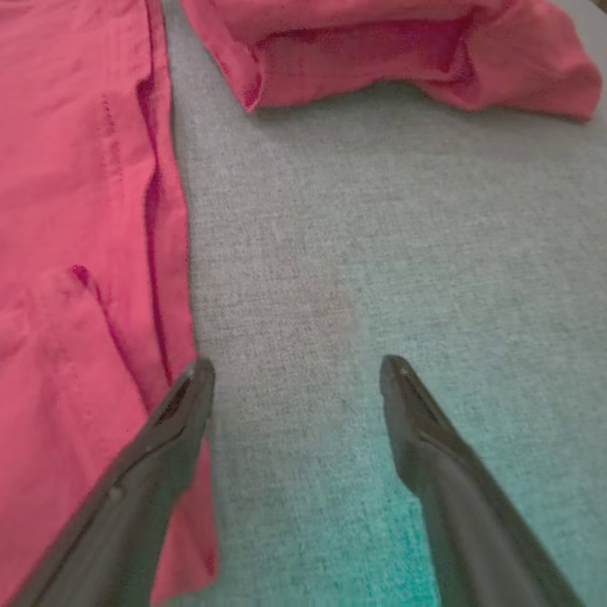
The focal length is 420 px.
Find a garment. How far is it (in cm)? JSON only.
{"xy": [486, 51], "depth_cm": 14.0}
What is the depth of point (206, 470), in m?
0.101
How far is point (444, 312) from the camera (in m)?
0.124
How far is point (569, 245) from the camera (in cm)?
13.7
